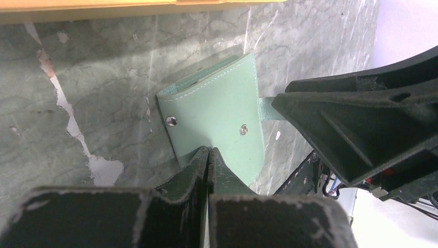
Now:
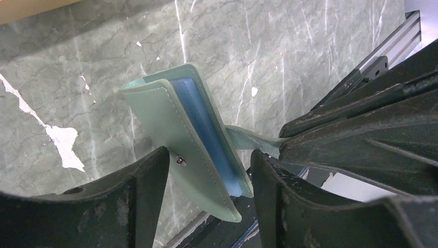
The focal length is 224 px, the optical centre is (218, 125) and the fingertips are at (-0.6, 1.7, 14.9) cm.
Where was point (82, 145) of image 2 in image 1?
[124, 184]
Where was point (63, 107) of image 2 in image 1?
[117, 133]
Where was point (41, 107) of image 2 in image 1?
[92, 131]
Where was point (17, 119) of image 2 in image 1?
[60, 144]
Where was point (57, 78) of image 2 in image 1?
[120, 96]
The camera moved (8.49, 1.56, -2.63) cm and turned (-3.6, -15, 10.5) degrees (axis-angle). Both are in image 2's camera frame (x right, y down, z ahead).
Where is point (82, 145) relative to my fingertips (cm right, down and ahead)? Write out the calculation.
Match in image 1: (124, 184)
Lens distortion: small
With the camera's turn undone = (124, 184) rotated by (3.6, 15, -10.5) degrees = (198, 176)
Shift in x = 198 - 82 = 116 px
Pixels from centre = 198 - 218 = -20 px
Depth = (focal length * move right - pixels from centre * move ahead) / shift = (224 * 8.49 - (-20) * (-2.63)) / 116 = (1901.76 - 52.6) / 116 = 1849.16 / 116 = 15.9 cm
Right of the camera: about -9.8 cm
Down from the camera: about 1.5 cm
From the fingertips = (right, down, depth) - fingertips = (-9.8, 1.5, 15.9) - (-0.6, 1.7, 14.9) = (-9.2, -0.2, 1.0) cm
Between the fingers? no
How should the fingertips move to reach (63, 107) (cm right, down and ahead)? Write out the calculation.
Match in image 1: (117, 133)
Lens distortion: small
With the camera's turn undone = (117, 133) rotated by (3.6, 15, -10.5) degrees = (183, 131)
Shift in x = 183 - 63 = 120 px
Pixels from centre = 183 - 218 = -35 px
Depth = (focal length * move right - pixels from centre * move ahead) / shift = (224 * 8.49 - (-35) * (-2.63)) / 120 = (1901.76 - 92.05) / 120 = 1809.71 / 120 = 15.1 cm
Right of the camera: about -10.6 cm
Down from the camera: about -1.2 cm
From the fingertips = (right, down, depth) - fingertips = (-10.6, -1.2, 15.1) - (-0.6, 1.7, 14.9) = (-10.0, -2.9, 0.2) cm
Between the fingers? no
